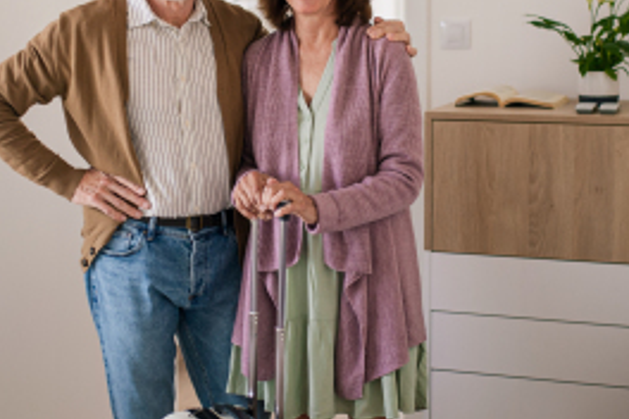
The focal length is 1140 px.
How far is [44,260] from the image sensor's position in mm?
3377

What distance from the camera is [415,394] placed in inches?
100

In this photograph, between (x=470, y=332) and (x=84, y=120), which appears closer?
(x=84, y=120)

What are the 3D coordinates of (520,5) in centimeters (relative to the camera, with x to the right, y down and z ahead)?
(57, -57, 317)

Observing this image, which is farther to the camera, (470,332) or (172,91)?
(470,332)

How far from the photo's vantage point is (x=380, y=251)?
2447mm

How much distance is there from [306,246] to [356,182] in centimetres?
17

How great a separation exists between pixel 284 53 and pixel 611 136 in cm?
85

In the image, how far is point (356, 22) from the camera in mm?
2482

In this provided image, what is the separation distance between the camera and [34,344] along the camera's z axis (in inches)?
132

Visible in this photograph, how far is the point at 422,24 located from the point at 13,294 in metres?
1.41

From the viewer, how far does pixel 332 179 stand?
2.40 metres

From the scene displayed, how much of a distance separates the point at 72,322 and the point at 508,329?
1.34 metres

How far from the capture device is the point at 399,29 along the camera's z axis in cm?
244

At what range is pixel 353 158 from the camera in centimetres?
239

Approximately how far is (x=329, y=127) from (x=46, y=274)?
52.9 inches

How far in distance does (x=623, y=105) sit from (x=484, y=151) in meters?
0.44

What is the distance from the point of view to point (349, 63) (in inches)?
94.8

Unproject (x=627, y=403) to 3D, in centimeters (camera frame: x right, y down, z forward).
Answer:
(78, 48, 286)

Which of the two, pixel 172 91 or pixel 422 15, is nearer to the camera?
pixel 172 91

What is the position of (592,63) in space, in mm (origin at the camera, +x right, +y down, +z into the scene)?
(698, -369, 2864)
